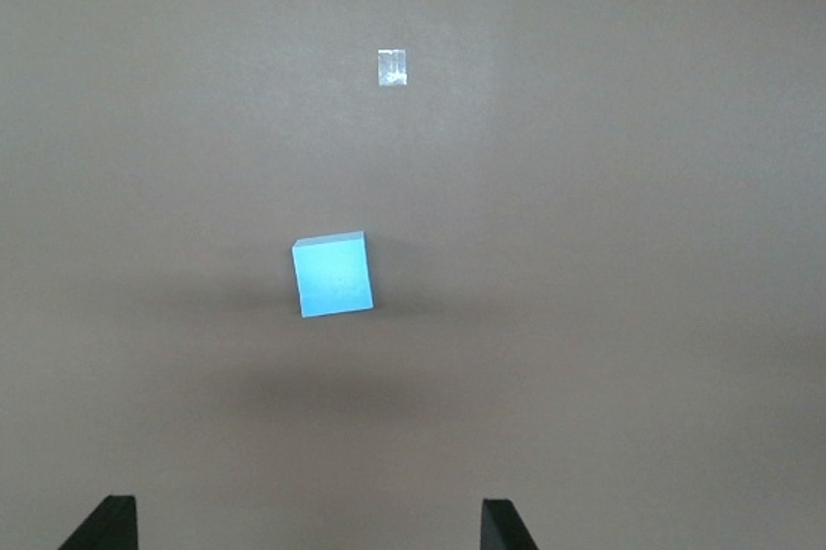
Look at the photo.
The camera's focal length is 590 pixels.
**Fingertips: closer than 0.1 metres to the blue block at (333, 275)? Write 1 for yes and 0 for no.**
0

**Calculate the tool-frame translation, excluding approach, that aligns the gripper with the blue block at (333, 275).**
0.002 metres left, 0.046 metres up

